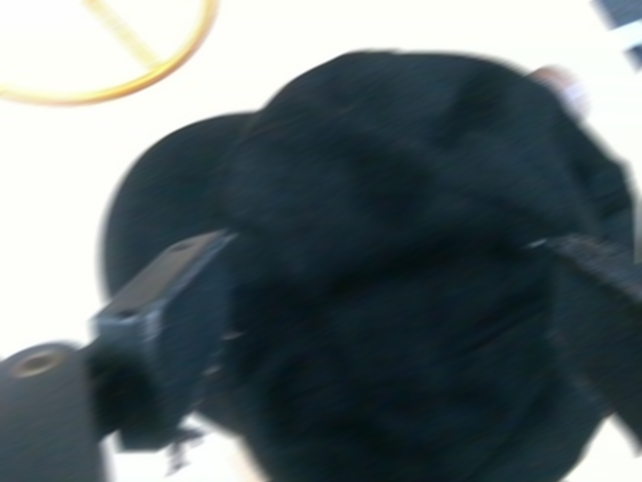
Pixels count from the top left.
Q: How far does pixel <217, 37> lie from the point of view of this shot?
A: 0.258 metres
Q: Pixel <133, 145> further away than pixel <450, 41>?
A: Nope
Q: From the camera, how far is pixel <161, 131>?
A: 0.239 metres
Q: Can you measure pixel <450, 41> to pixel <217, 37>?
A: 0.152 metres
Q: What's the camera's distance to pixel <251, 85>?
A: 0.256 metres
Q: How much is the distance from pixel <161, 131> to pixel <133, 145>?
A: 0.016 metres
